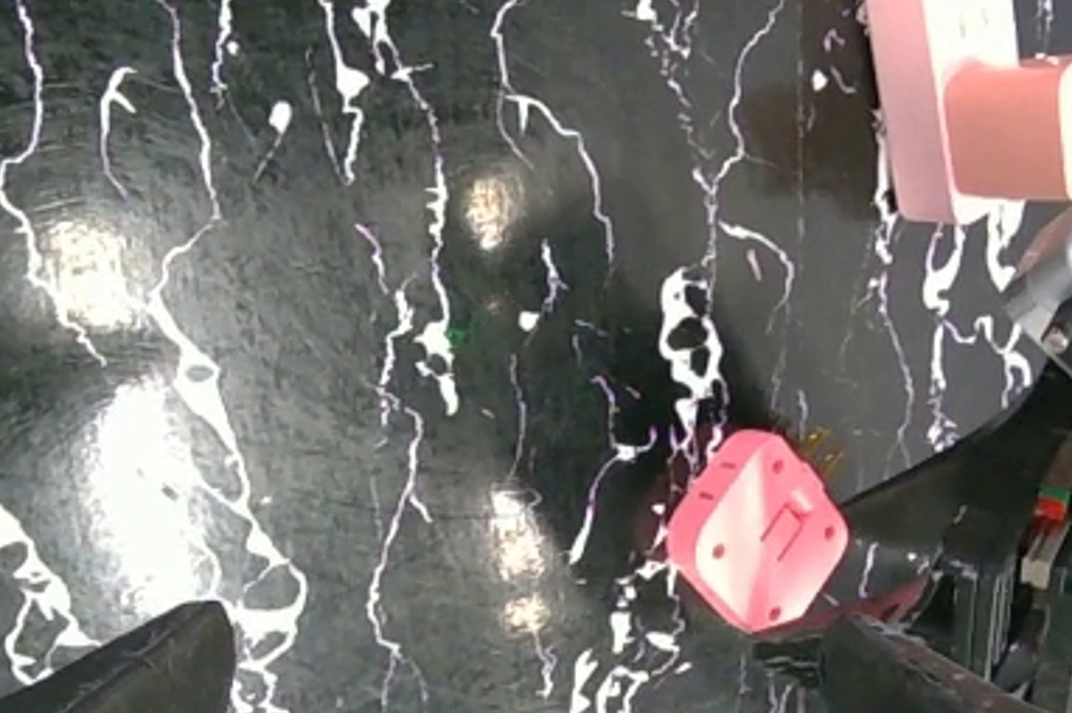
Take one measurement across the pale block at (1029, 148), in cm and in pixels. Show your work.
Real size ≈ 4.2 cm
Endpoints: (1024, 62), (1033, 199)
Size in the image = √((1033 - 1024)² + (199 - 62)²) = 137 px
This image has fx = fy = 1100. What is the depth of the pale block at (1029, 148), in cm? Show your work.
Distance from the camera = focal length × real size / size in the image = 1100 × 4.2 / 137 = 33.7 cm
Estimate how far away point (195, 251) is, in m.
0.262
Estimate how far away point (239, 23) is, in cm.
25.6
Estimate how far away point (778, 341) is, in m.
0.379
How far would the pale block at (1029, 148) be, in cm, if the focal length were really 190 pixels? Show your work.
Distance from the camera = focal length × real size / size in the image = 190 × 4.2 / 137 = 5.8 cm
